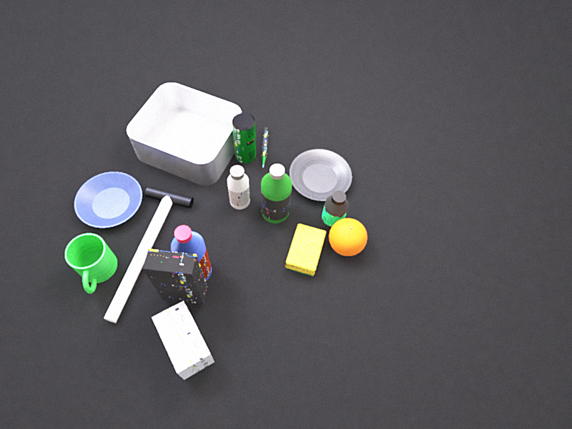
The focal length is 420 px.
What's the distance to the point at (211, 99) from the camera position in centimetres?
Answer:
About 106.3 centimeters from the camera.
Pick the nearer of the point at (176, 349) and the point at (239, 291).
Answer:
The point at (176, 349) is the nearer one.
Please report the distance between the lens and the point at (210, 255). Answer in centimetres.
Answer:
Roughly 94.5 centimeters.
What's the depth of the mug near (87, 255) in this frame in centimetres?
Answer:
Somewhere near 92.7 centimeters.
